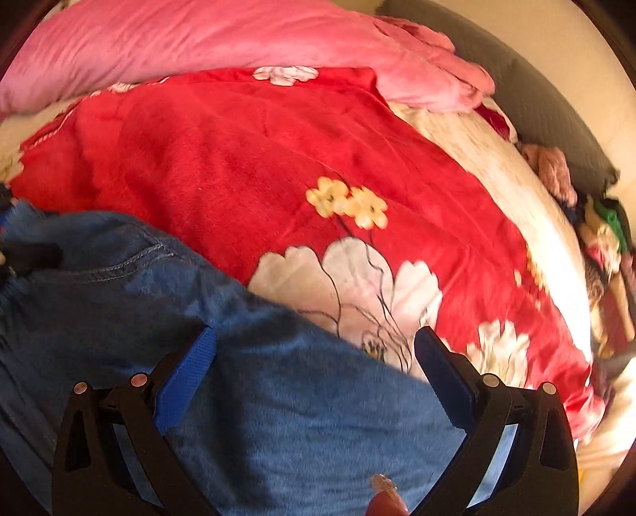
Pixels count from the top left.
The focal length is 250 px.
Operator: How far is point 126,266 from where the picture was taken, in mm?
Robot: 88 millimeters.
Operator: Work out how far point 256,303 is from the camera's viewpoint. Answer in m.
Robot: 0.110 meters.
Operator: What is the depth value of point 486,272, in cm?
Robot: 16.5 centimeters.
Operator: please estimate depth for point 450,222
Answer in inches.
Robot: 7.9 inches.
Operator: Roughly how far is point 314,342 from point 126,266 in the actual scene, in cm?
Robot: 9.5 centimeters.
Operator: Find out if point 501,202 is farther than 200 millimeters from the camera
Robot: Yep.
